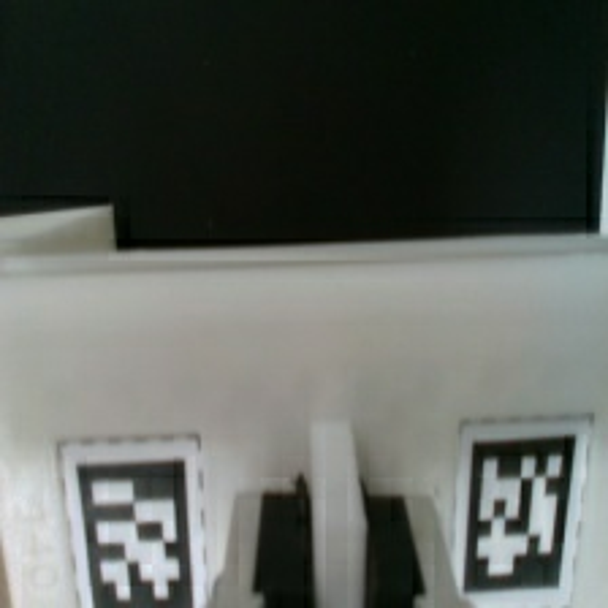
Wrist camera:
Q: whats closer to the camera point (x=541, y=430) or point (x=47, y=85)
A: Point (x=541, y=430)
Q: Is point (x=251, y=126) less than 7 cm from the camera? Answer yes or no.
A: No
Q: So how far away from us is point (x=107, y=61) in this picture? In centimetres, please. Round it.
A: 13 cm
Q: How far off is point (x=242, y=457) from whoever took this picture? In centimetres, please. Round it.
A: 8 cm
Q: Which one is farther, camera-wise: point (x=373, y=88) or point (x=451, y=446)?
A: Point (x=373, y=88)
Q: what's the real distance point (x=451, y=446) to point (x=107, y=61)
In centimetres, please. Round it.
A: 12 cm
